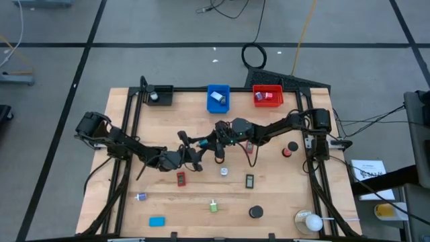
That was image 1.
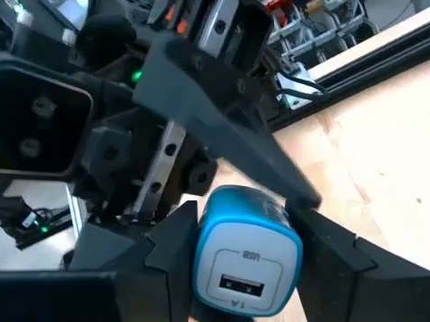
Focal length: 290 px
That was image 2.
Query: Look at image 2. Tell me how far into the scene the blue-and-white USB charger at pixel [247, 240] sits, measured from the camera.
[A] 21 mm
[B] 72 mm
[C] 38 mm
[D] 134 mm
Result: B
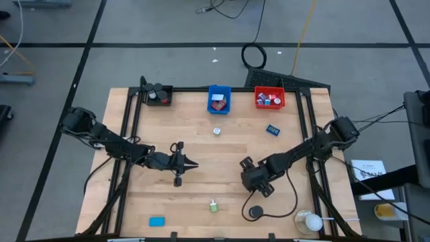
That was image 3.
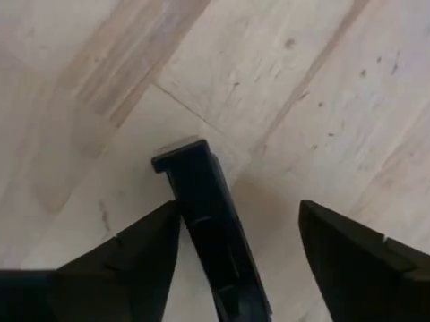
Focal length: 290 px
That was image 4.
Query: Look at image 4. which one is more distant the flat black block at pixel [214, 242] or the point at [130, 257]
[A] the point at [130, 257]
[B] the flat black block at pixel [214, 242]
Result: B
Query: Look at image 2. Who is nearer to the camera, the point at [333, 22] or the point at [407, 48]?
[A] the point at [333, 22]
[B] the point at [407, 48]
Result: B
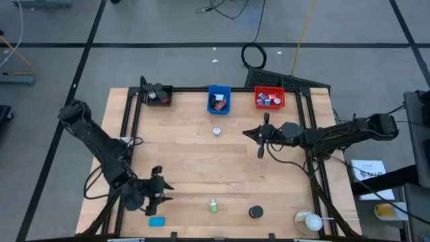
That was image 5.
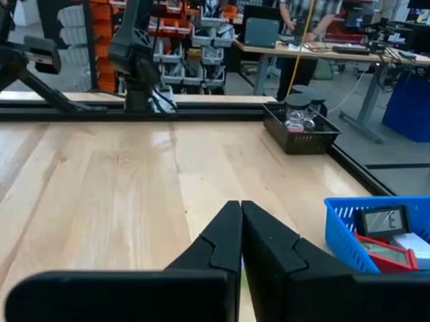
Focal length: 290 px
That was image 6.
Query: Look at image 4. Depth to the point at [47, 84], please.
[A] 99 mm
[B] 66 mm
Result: A
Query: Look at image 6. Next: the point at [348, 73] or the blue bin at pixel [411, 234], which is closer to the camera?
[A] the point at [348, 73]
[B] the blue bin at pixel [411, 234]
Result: B
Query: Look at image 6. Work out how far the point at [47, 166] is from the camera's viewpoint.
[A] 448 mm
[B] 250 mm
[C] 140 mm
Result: A
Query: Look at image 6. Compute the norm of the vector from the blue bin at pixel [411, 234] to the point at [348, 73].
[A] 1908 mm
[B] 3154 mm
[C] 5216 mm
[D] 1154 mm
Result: C
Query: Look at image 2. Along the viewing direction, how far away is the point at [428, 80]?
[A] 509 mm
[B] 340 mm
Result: B
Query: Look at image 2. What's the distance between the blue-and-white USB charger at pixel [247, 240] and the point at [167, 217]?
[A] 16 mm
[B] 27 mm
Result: B
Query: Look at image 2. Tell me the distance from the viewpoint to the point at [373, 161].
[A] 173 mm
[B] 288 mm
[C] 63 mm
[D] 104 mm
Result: B
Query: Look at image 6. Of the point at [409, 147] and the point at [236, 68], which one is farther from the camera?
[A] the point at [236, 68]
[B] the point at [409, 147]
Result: A
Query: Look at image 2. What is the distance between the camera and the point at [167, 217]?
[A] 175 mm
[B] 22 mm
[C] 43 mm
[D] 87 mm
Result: D
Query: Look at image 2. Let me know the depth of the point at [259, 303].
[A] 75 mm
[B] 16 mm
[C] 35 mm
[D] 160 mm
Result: A
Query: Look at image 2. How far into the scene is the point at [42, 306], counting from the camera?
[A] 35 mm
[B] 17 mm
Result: A
